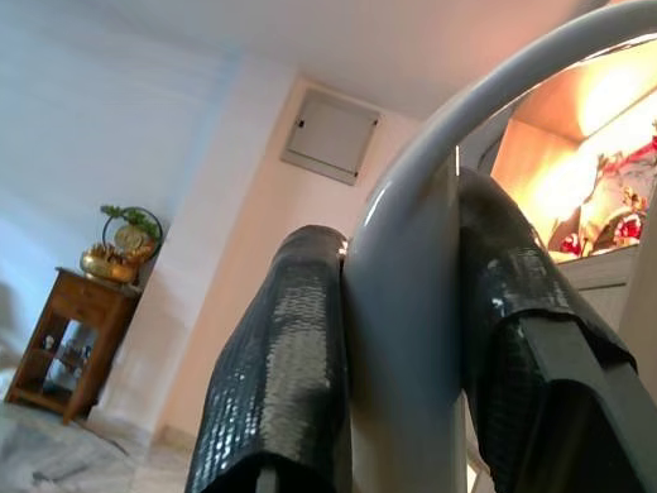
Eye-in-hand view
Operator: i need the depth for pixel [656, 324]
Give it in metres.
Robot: 0.872 metres or so.
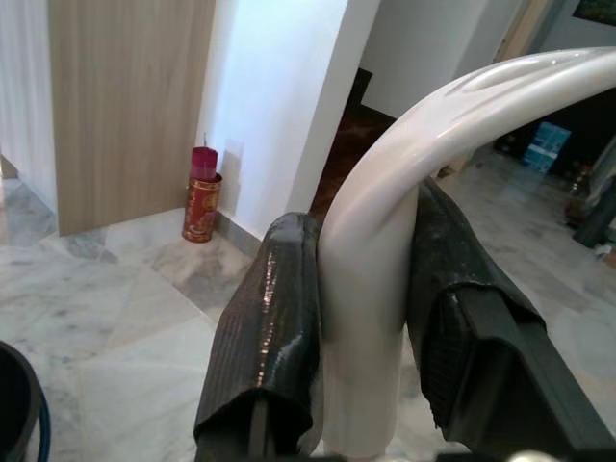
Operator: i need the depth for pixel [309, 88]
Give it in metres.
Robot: 1.051 metres or so.
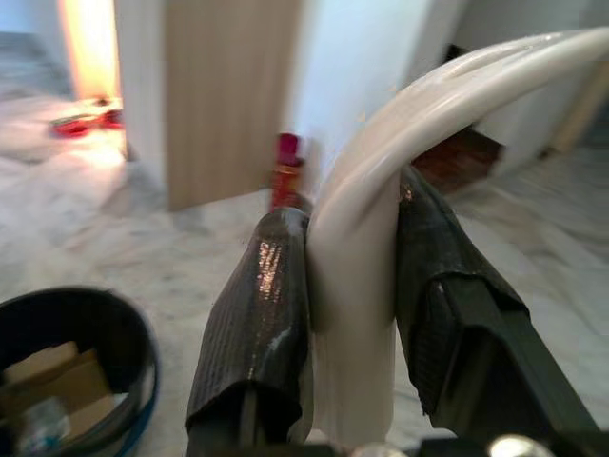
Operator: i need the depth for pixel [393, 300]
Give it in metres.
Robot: 0.079 metres or so.
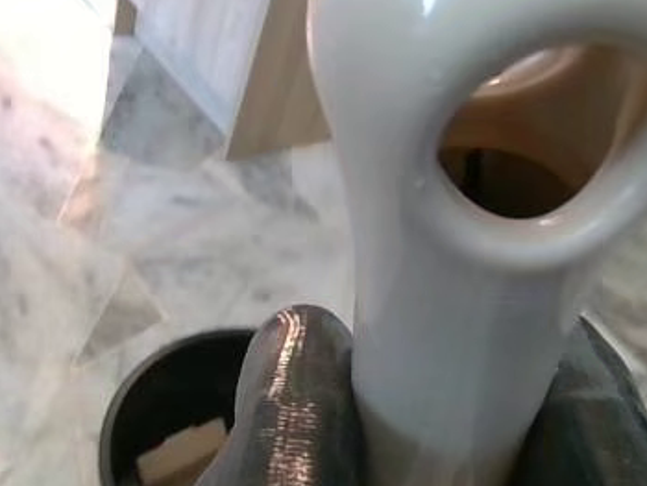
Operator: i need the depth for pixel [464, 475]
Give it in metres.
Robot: 0.077 metres or so.
